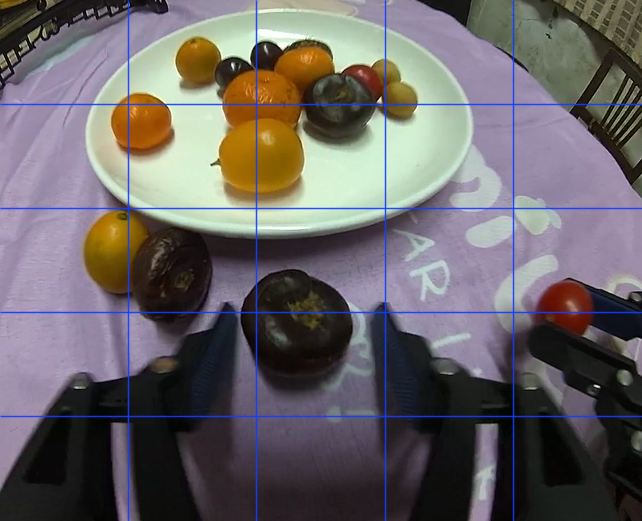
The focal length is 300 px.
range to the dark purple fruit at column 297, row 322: 0.10 m
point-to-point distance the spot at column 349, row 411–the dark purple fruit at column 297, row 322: 0.05 m
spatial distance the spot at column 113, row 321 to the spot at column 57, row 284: 0.05 m
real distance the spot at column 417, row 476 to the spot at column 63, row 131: 0.33 m
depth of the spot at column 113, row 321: 0.12 m
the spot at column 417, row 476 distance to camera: 0.10 m
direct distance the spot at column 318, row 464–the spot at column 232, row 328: 0.07 m
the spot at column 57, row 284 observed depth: 0.12 m
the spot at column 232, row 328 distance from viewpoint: 0.11 m
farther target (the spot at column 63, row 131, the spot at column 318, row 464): The spot at column 63, row 131
